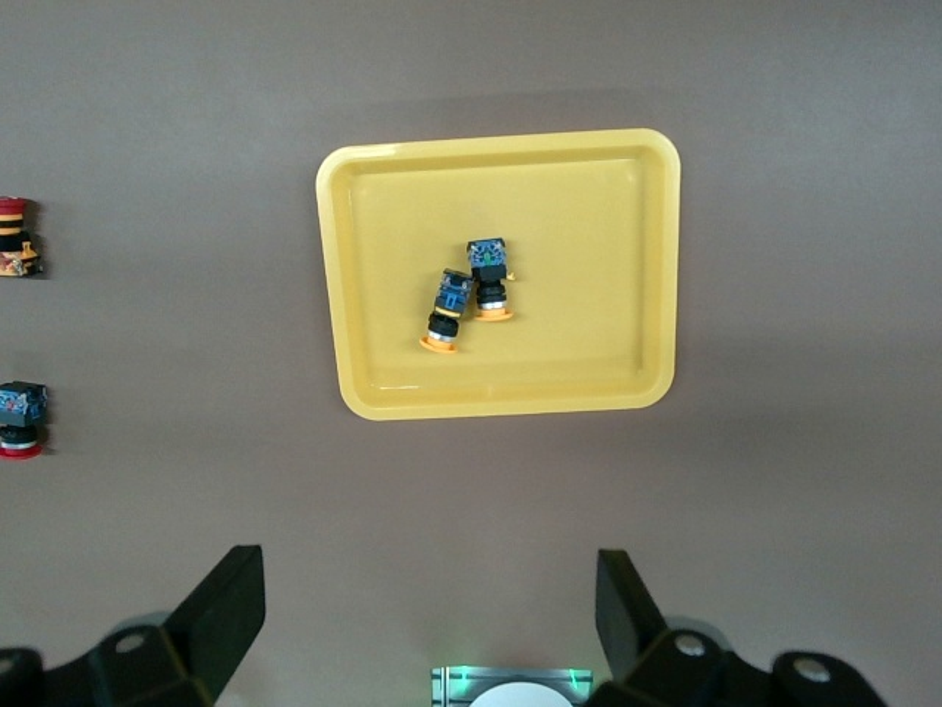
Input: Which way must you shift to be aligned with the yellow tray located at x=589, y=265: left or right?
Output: right
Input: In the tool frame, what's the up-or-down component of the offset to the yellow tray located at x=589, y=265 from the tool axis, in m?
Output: up by 0.102 m
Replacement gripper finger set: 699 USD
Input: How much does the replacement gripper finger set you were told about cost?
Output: The replacement gripper finger set costs 699 USD.
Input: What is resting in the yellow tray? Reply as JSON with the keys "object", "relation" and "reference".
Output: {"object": "two small blue and black objects with orange ends", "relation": "in", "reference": "yellow tray"}
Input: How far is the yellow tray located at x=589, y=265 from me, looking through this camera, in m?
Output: around 0.566 m
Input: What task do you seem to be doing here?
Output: Sorting small figurine-like objects
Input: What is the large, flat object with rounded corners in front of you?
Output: It is a yellow plastic tray.
